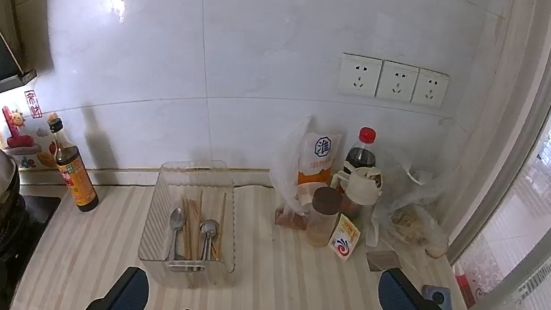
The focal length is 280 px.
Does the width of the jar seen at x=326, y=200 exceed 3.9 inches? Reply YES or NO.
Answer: NO.
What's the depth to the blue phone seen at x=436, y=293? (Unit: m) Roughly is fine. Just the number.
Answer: 0.47
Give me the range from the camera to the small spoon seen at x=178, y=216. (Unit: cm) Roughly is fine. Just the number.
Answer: 60
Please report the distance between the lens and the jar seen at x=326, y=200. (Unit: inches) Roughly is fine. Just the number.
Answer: 20
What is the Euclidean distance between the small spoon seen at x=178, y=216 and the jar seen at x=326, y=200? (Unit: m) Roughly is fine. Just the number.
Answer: 0.32
